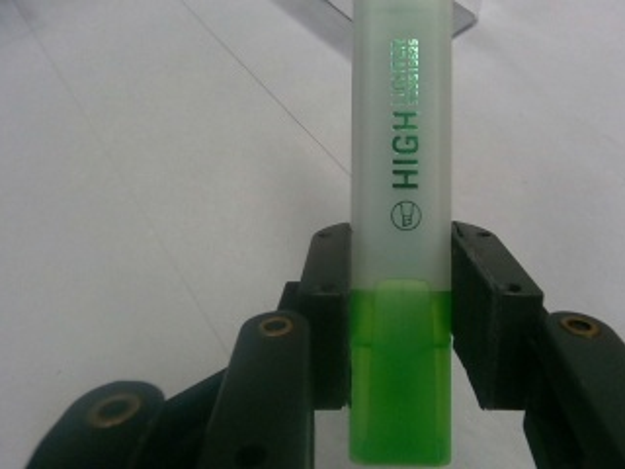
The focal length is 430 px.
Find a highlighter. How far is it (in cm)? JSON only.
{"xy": [401, 63], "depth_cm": 8.6}
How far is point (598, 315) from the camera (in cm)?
17.2
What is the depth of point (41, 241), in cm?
20.9
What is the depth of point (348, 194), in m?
0.206
